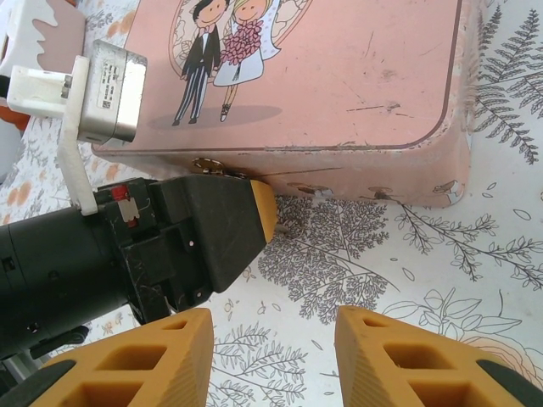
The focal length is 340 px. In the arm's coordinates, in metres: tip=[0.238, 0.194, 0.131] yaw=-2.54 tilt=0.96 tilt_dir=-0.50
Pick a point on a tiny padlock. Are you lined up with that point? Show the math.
Tiny padlock: at (209, 166)
Going straight down, the gripper lands at: (390, 325)
Error right in the picture ≈ -0.073 m
Error up in the picture ≈ 0.089 m
Picture right, in the arm's axes = (cos(yaw), sin(yaw)) = (cos(-2.54), sin(-2.54)) = (-0.824, -0.566)
Picture up, in the arm's axes = (-sin(yaw), cos(yaw)) = (0.566, -0.824)
Move = error right × picture right + error up × picture up = -0.073 × (-0.824, -0.566) + 0.089 × (0.566, -0.824) = (0.111, -0.032) m
Goal = tip + move = (0.238, 0.194) + (0.111, -0.032) = (0.349, 0.162) m
Length of the move = √(0.111² + (-0.032)²) = 0.116 m
Lined up (within 0.02 m)? 0.116 ≥ 0.02, so no
